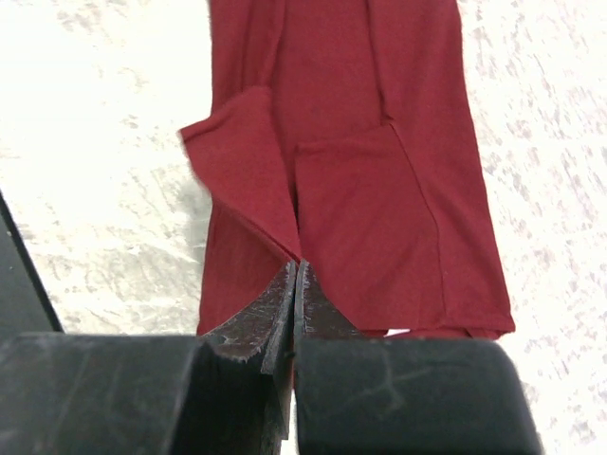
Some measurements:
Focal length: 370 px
**Answer this for the image: the spot at pixel [377, 34] closer to the camera than the spot at pixel [438, 384]? Return a boolean.**
false

**which one closer to camera, the spot at pixel [442, 74] or the spot at pixel [20, 150]?**
the spot at pixel [20, 150]

**More than 30 cm between the camera and the spot at pixel [307, 138]? Return a boolean.**
true

**Depth difference? the spot at pixel [584, 428] vs. the spot at pixel [414, 110]. (in cm)**
7.2 cm

